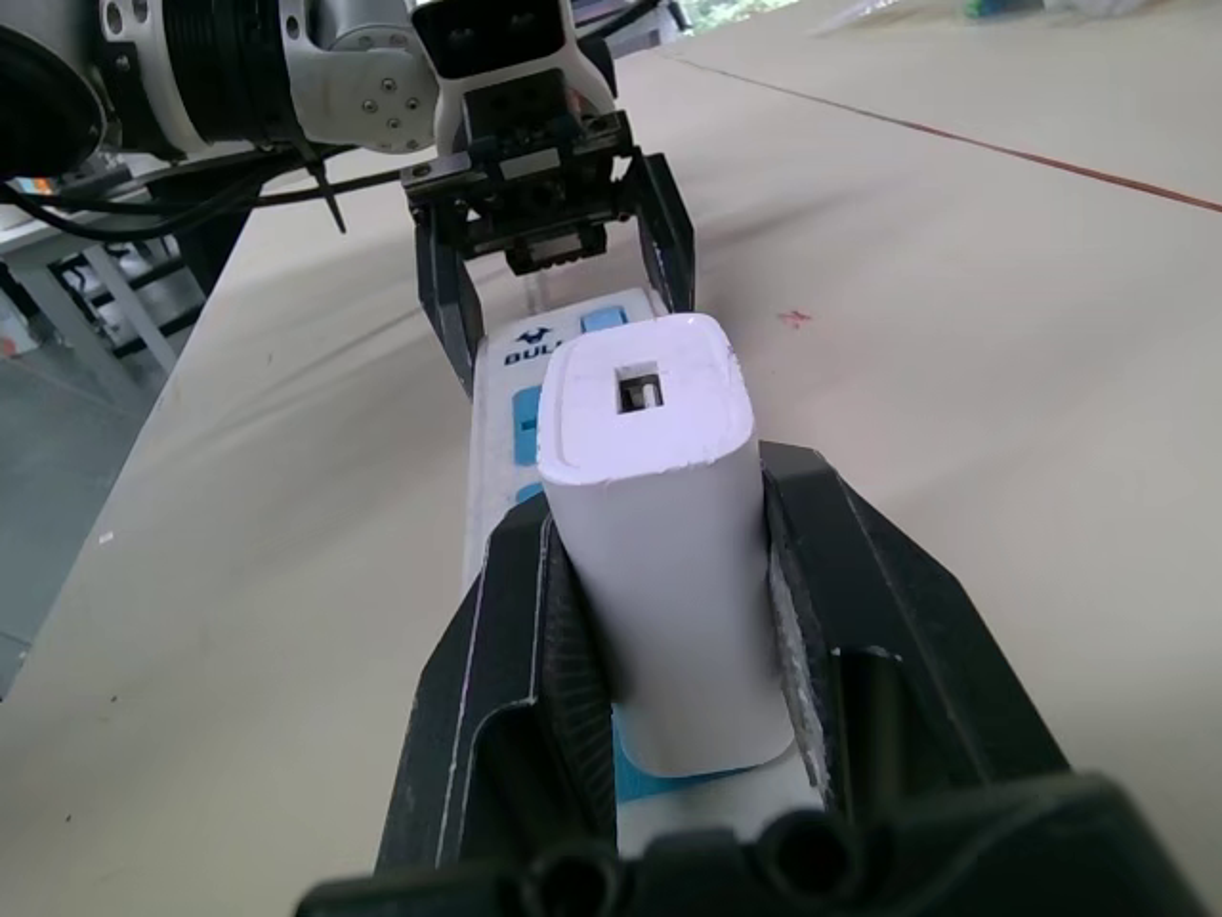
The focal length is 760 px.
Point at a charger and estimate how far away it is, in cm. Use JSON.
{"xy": [659, 535], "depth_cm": 7.3}
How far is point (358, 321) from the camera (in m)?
0.344
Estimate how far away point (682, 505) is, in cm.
7.2
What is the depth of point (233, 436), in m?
0.288
